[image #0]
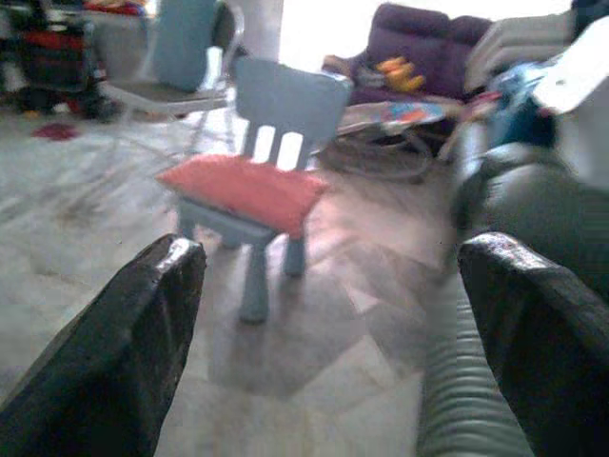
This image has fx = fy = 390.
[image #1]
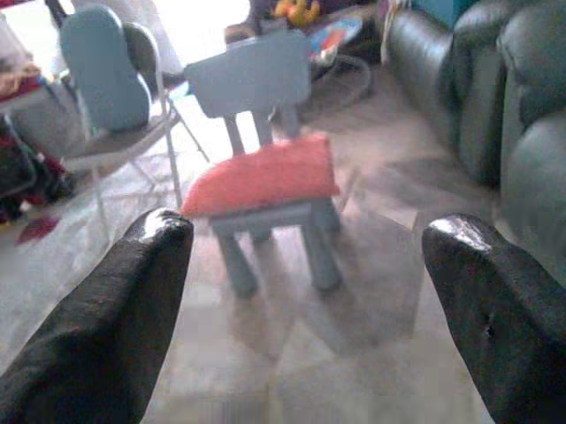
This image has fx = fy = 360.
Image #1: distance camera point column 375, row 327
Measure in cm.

89.5 cm.

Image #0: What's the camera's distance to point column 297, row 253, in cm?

122.3 cm.

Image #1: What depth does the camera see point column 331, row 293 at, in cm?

100.6 cm.

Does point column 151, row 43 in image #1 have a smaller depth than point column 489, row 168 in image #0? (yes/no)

No.

